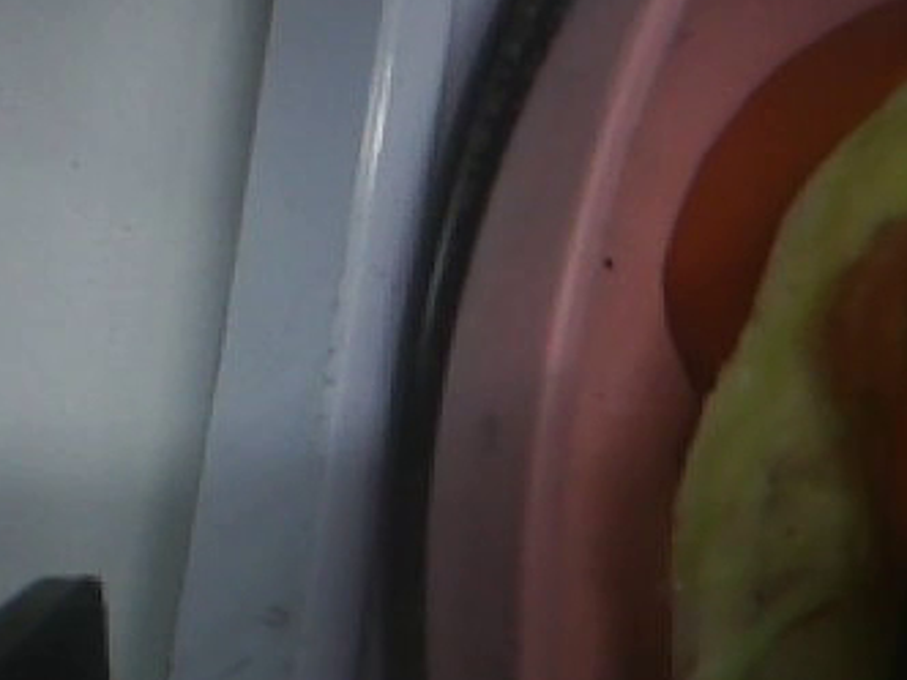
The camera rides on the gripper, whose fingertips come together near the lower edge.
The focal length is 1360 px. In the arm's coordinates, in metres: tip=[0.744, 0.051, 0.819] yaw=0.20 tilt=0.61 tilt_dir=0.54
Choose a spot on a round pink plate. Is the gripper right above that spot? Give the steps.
Round pink plate: at (558, 539)
Going straight down, the gripper lands at: (505, 672)
Offset right in the image ≈ -0.002 m
Offset up in the image ≈ 0.016 m
Image right, in the arm's axes = (cos(yaw), sin(yaw)) = (cos(0.20), sin(0.20)) = (0.980, 0.199)
Image up, in the arm's axes = (-sin(yaw), cos(yaw)) = (-0.199, 0.980)
Move = offset right × image right + offset up × image up = -0.002 × (0.980, 0.199) + 0.016 × (-0.199, 0.980) = (-0.005, 0.015) m
Target = tip + move = (0.744, 0.051) + (-0.005, 0.015) = (0.739, 0.066) m
Length of the move = √((-0.005)² + 0.015²) = 0.016 m
Lined up (within 0.02 m)? 0.016 < 0.02, so yes
